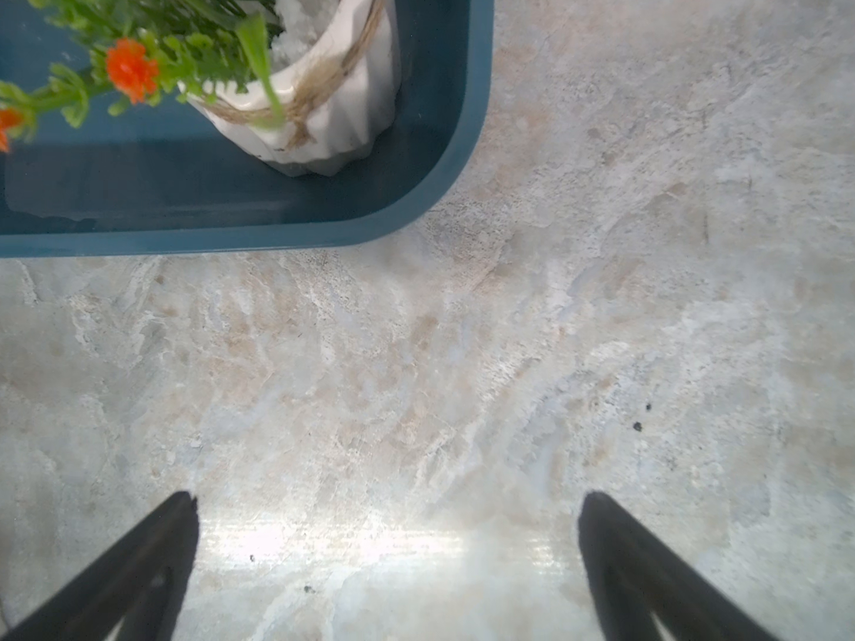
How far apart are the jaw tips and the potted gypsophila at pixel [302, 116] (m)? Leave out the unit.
0.120
